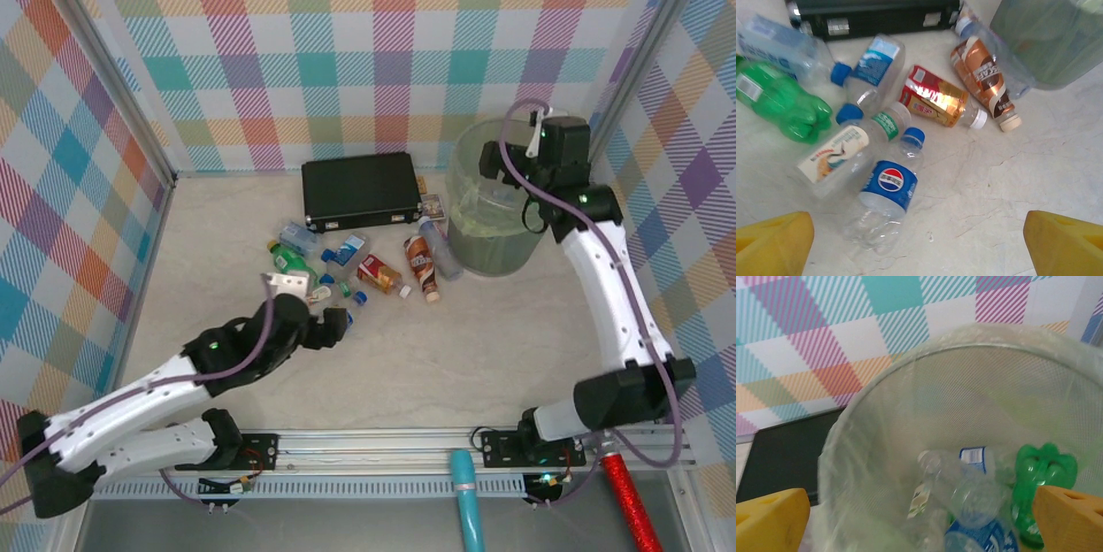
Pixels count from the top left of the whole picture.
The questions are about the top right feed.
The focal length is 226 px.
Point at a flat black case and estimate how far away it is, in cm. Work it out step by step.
Position in the image: (873, 14)
Edge pixels: (790, 20), (954, 20)
Size in the image = 954 - 790 = 164 px
True size ≈ 28.2 cm
Distance from the camera = focal length · true size / size in the image = 226 · 28.2 / 164 = 38.9 cm
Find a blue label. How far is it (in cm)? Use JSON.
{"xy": [888, 190], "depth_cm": 23.3}
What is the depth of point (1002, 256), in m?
0.286
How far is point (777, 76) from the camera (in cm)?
26.5
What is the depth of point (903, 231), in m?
0.274
